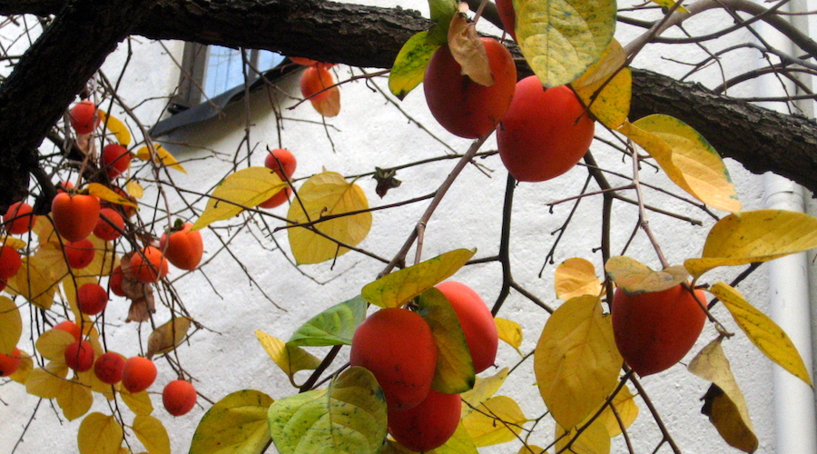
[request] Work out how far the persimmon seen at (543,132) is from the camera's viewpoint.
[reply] Roughly 60.0 centimetres.
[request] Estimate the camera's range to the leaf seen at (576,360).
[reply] Depth: 62.2 centimetres.
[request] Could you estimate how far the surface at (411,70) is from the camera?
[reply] The depth is 63.5 centimetres.
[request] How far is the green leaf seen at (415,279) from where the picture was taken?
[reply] The camera is 56.9 centimetres from the green leaf seen at (415,279).
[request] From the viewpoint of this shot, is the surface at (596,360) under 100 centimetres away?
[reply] Yes.
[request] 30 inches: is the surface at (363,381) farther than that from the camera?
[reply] No.
